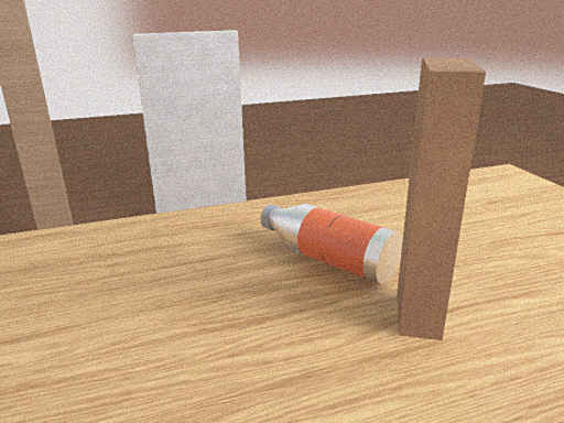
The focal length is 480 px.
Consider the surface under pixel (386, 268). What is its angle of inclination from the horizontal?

Approximately 90 deg

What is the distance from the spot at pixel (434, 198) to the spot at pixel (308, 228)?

Approximately 17.9 centimetres

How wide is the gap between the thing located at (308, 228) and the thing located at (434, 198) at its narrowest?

Approximately 1.8 centimetres

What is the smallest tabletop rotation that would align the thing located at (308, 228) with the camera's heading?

Approximately 51 deg

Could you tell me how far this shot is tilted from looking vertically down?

Approximately 65 deg

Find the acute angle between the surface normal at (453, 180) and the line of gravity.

Approximately 90 deg

